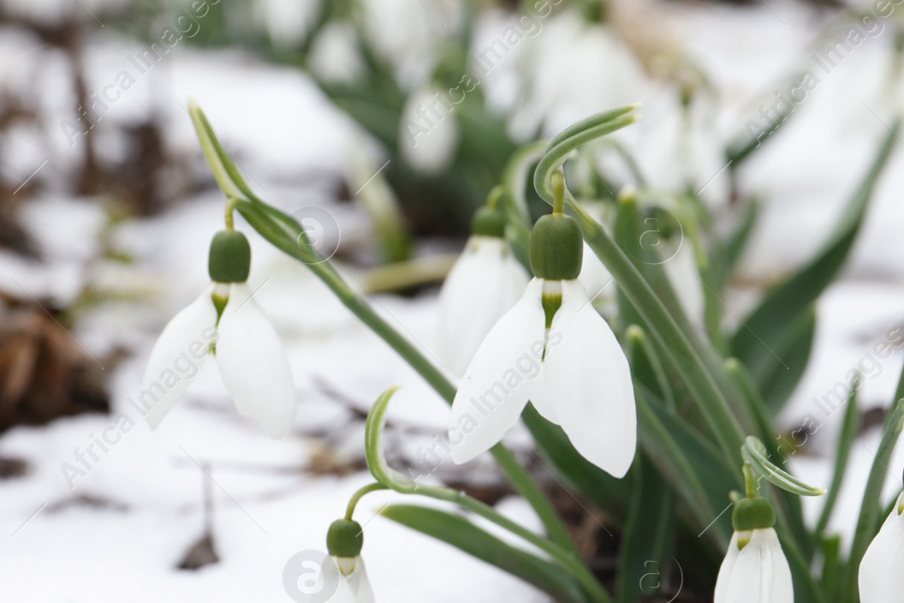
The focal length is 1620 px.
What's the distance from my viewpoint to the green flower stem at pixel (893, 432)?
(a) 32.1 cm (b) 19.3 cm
b
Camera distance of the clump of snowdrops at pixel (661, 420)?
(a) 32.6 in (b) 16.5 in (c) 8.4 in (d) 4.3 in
c
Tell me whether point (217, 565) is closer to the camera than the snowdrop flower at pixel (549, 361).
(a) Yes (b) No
b
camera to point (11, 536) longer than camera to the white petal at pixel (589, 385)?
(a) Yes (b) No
a
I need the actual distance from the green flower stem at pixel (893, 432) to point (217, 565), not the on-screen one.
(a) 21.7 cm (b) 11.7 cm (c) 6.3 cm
b
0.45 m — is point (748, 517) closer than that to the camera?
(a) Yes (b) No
a
